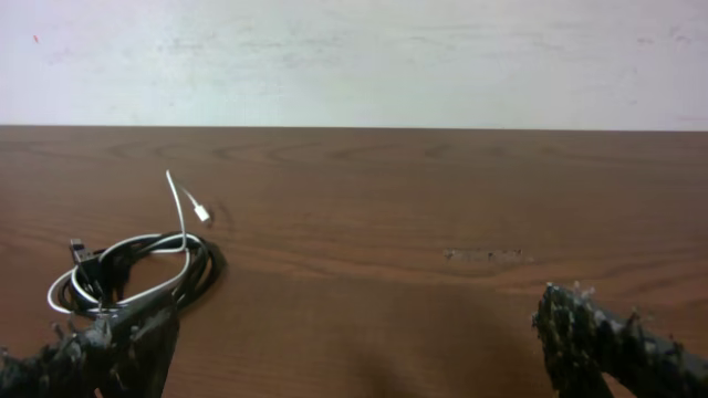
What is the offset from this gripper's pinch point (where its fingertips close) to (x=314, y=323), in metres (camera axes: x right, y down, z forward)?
(-0.029, 0.067, 0.195)

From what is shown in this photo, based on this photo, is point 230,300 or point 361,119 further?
point 361,119

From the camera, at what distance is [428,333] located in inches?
10.84

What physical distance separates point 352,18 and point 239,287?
416mm

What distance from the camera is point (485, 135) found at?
0.564 metres

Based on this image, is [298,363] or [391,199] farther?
[391,199]

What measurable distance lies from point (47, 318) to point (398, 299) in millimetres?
308

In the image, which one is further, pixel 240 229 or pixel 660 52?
pixel 660 52

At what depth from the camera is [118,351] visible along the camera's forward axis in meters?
0.070

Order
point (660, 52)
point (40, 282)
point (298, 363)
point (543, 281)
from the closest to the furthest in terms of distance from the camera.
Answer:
1. point (298, 363)
2. point (543, 281)
3. point (40, 282)
4. point (660, 52)

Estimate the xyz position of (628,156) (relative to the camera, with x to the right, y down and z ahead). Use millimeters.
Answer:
(376, -55, 481)

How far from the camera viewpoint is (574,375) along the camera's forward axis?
82 millimetres

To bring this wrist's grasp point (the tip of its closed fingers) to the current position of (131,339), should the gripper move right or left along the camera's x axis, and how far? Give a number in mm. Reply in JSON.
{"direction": "left", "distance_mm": 45}

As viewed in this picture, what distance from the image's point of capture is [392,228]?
38.5 centimetres

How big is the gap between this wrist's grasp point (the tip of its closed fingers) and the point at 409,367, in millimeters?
185

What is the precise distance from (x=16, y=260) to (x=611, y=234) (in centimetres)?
61.9

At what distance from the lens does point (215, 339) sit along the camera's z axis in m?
0.284

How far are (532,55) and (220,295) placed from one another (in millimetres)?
520

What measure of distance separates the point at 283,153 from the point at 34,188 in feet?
1.180

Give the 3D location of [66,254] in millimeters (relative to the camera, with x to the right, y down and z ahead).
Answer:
(-306, 62, 384)

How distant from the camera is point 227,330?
29.1 cm

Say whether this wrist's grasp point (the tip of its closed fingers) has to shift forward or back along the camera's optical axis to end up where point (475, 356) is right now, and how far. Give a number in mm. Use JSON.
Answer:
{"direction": "forward", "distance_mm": 162}

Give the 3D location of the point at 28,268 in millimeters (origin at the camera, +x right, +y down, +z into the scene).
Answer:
(-336, 74, 370)

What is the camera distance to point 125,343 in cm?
7.2

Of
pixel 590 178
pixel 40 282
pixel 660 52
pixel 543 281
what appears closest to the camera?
pixel 543 281

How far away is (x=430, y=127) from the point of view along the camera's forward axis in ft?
1.975

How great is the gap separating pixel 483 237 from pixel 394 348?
15.8 cm
